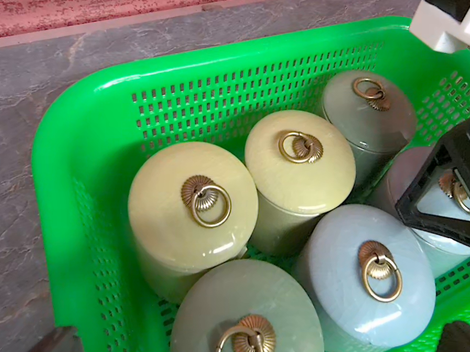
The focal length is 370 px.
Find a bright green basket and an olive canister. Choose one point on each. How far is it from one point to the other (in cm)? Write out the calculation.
Bright green basket: pixel (199, 96), depth ~ 30.5 cm
Olive canister: pixel (192, 199), depth ~ 21.7 cm
Gap in the image plane ~ 6.5 cm
Depth gap = 30.5 - 21.7 = 8.8 cm
Total distance = sqrt(gap in the image plane**2 + depth gap**2) = sqrt(6.5**2 + 8.8**2) = 10.9 cm
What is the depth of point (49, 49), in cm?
39.8
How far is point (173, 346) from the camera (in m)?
0.184
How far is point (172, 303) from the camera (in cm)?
26.2
